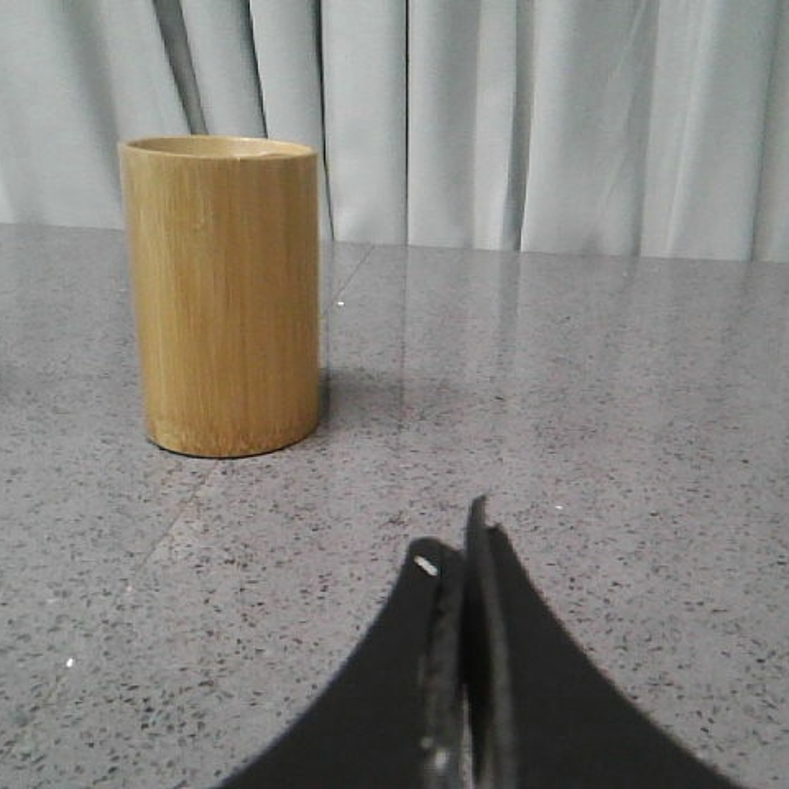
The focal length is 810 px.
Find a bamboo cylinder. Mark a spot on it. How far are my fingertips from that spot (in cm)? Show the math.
Where the fingertips would meet: pixel (466, 597), depth ≈ 11.7 cm
Bamboo cylinder: pixel (222, 209), depth ≈ 31.9 cm
Forward = object depth - fingertip depth = 31.9 - 11.7 = 20.2 cm
Right of the fingertips ≈ -9.0 cm
Down from the fingertips ≈ -9.7 cm
Total distance = √(forward² + right² + down²) = √(20.2² + (-9.0)² + (-9.7)²) = 24.1 cm
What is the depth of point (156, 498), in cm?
32.6
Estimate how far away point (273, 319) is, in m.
0.344
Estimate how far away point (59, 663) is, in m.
0.239
